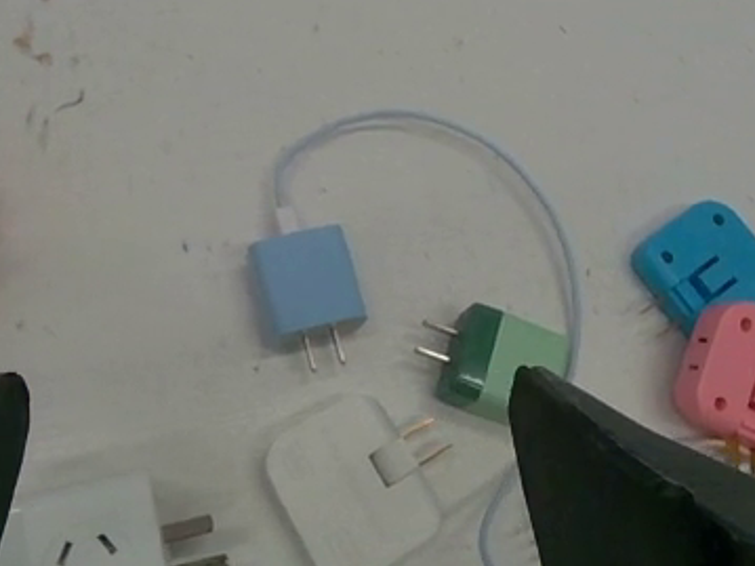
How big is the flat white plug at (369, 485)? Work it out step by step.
Physical size ≈ 6.5 cm
Edges: (323, 407), (409, 551)
Apparent size = sqrt((409 - 323)^2 + (551 - 407)^2) = 168 px
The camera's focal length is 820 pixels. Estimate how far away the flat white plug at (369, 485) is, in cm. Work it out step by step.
Distance from the camera = focal length * physical size / apparent size = 820 * 6.5 / 168 = 31.7 cm
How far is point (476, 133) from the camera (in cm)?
39.8
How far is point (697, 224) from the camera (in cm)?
38.4
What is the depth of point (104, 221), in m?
0.366
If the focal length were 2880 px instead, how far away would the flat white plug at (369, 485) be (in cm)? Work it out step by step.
Distance from the camera = focal length * physical size / apparent size = 2880 * 6.5 / 168 = 111.4 cm
